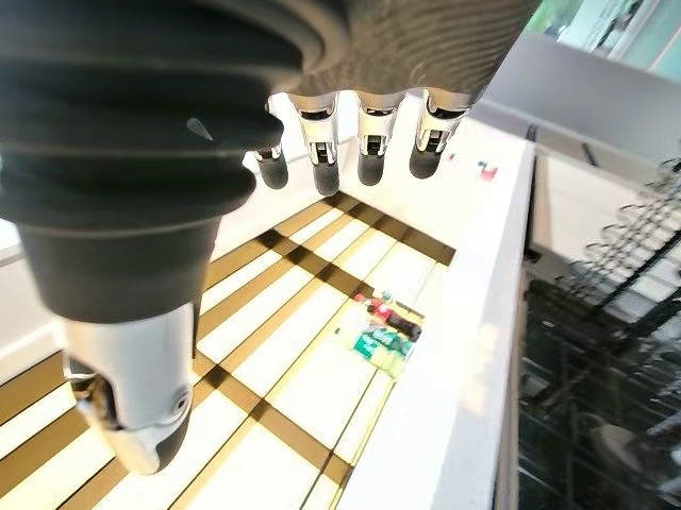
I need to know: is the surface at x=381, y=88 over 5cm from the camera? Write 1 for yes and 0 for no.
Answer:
1
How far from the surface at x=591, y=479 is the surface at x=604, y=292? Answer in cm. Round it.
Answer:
31
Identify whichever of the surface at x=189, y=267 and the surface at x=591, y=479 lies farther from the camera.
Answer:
surface at x=591, y=479
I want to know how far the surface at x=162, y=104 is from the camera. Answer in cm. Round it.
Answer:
5
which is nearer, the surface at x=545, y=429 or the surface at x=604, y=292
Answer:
surface at x=545, y=429
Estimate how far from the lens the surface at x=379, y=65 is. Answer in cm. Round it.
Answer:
8
